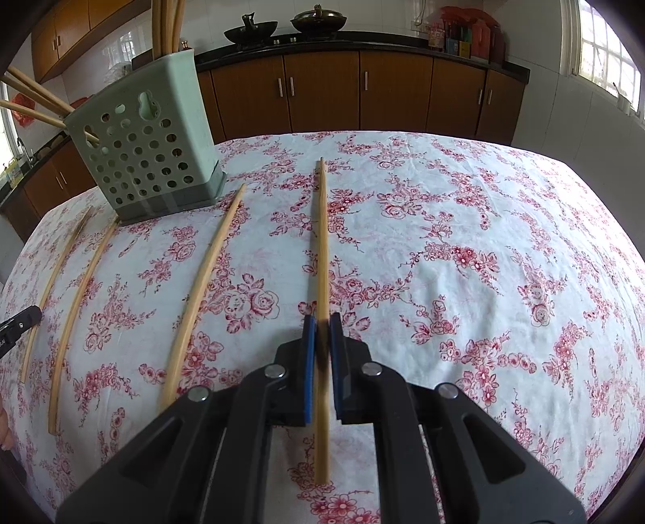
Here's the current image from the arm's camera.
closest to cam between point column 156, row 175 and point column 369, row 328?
point column 369, row 328
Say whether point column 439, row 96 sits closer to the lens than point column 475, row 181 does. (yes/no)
No
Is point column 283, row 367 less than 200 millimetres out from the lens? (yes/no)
Yes
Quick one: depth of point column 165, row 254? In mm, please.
167
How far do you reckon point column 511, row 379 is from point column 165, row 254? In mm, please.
249
